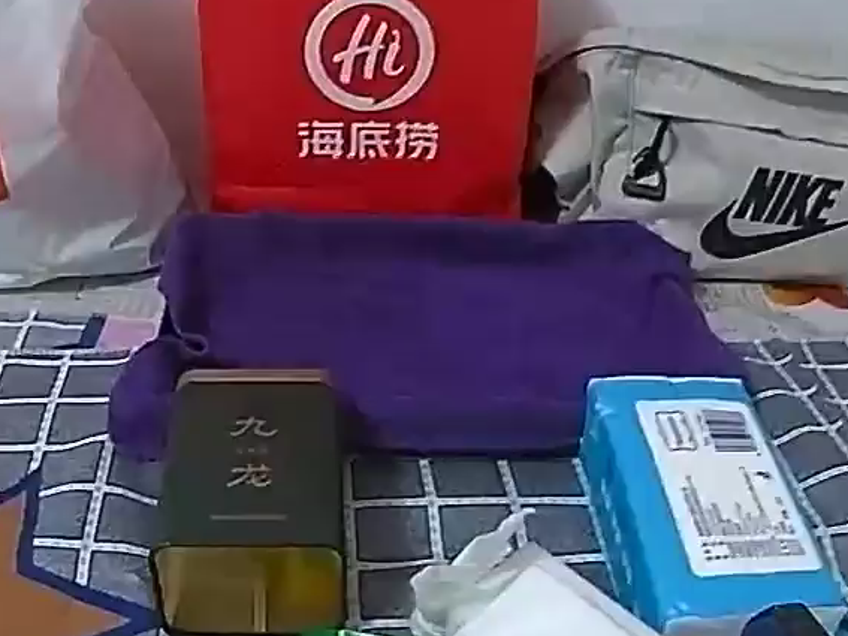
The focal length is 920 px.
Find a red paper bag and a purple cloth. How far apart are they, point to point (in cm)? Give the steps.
Red paper bag: at (371, 0), depth ≈ 56.8 cm
Purple cloth: at (462, 338), depth ≈ 58.4 cm
Gap across the image ≈ 22.7 cm
Depth gap = 58.4 − 56.8 = 1.6 cm
Straight-line distance = √(gap across the image² + depth gap²) = √(22.7² + 1.6²) = 22.8 cm
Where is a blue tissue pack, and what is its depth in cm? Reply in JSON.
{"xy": [705, 521], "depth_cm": 37.8}
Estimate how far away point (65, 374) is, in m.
0.540
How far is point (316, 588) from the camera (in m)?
0.374
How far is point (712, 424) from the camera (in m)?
0.431
